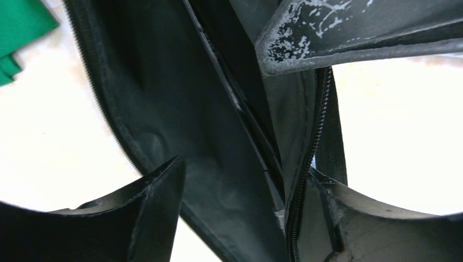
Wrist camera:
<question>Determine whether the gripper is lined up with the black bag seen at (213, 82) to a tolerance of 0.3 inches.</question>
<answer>no</answer>
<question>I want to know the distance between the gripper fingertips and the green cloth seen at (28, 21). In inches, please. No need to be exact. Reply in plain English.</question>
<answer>approx 8 inches</answer>
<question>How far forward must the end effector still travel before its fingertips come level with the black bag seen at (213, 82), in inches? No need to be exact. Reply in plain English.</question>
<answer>Roughly 3 inches.</answer>
